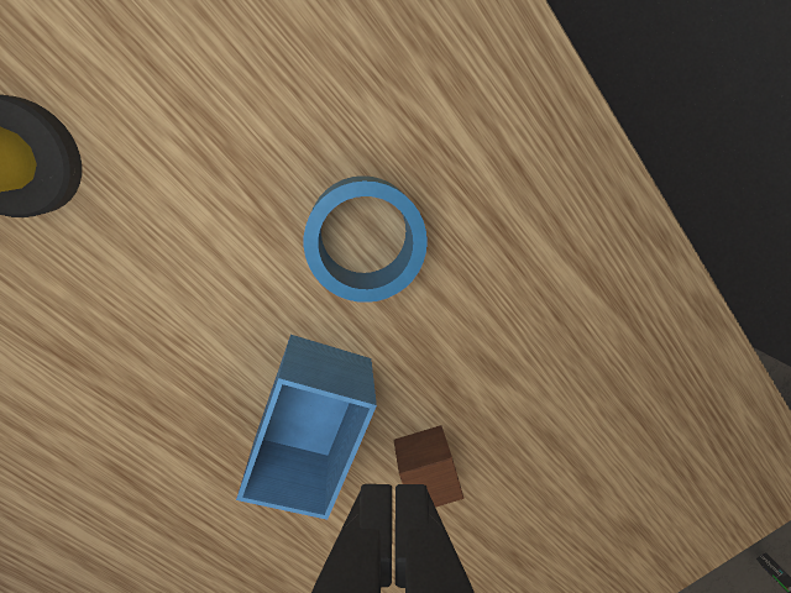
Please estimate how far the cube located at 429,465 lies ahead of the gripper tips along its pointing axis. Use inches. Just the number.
10.0
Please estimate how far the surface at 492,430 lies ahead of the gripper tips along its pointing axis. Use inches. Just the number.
12.4
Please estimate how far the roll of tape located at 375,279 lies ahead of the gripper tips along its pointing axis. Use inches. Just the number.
11.2
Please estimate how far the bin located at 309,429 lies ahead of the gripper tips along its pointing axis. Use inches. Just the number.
11.5
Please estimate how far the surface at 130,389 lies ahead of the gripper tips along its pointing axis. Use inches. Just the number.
11.0
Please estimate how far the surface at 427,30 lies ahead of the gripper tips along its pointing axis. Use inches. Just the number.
12.8
